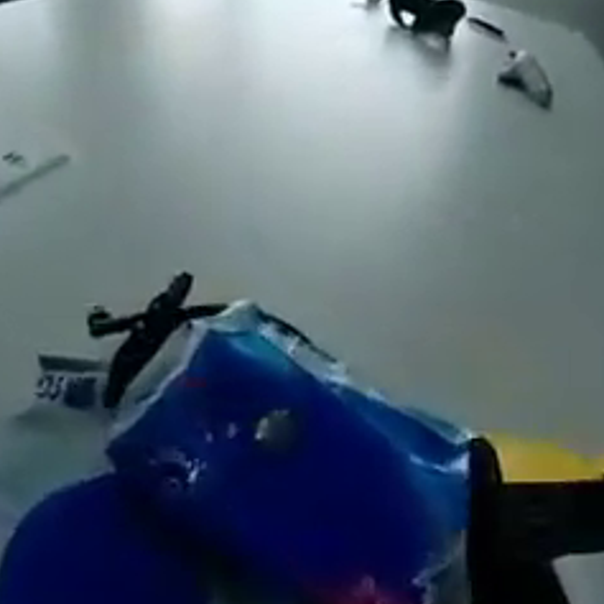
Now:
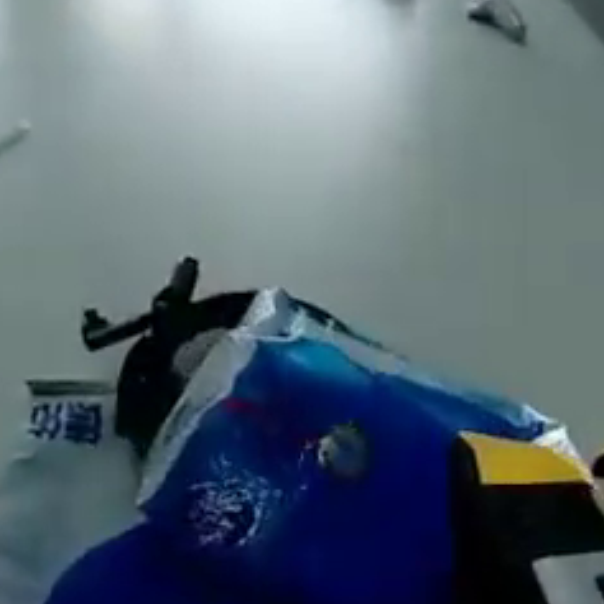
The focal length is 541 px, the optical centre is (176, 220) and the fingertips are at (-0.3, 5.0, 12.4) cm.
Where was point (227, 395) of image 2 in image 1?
[181, 372]
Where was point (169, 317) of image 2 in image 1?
[160, 317]
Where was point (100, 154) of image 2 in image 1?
[134, 180]
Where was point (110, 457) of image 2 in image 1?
[95, 420]
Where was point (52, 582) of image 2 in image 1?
[26, 510]
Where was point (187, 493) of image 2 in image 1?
[143, 449]
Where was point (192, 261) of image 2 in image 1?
[187, 276]
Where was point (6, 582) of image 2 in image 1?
out of view
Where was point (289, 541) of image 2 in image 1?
[225, 498]
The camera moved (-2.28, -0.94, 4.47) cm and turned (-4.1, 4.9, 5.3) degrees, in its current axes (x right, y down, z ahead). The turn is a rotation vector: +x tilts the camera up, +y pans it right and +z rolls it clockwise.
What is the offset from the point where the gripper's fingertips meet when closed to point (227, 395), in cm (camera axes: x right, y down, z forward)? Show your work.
Match in image 1: (181, 372)
Lens distortion: small
With the camera's turn undone = (181, 372) rotated by (4.1, -4.9, -5.3) degrees = (147, 332)
Parallax in x = 147 - 227 = -80 px
Pixels from centre = 147 - 176 = -29 px
Depth = (focal length · move right - pixels from centre · move ahead) / parallax = (541 · (-2.28) - (-29) · 4.47) / (-80) = (-1233.48 - (-129.63)) / (-80) = -1103.85 / (-80) = 13.8 cm
Right of the camera ≈ 1.4 cm
Down from the camera ≈ 4.7 cm
Offset = (right, down, depth) - fingertips = (1.4, 4.7, 13.8) - (-0.3, 5.0, 12.4) = (1.7, -0.3, 1.4) cm
Between the fingers? maybe
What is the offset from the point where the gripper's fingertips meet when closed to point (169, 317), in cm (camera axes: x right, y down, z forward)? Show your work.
Match in image 1: (160, 317)
Lens distortion: small
With the camera's turn undone = (160, 317) rotated by (4.1, -4.9, -5.3) degrees = (121, 281)
Parallax in x = 121 - 169 = -48 px
Pixels from centre = 121 - 176 = -55 px
Depth = (focal length · move right - pixels from centre · move ahead) / parallax = (541 · (-2.28) - (-55) · 4.47) / (-48) = (-1233.48 - (-245.85)) / (-48) = -987.63 / (-48) = 20.6 cm
Right of the camera = (x - centre x) · depth / focal length = (169 - 176) · 20.6 / 541 = -0.3 cm
Down from the camera = (y - centre y) · depth / focal length = (317 - 220) · 20.6 / 541 = 3.7 cm
Offset = (right, down, depth) - fingertips = (-0.3, 3.7, 20.6) - (-0.3, 5.0, 12.4) = (0.0, -1.3, 8.2) cm
Between the fingers? no
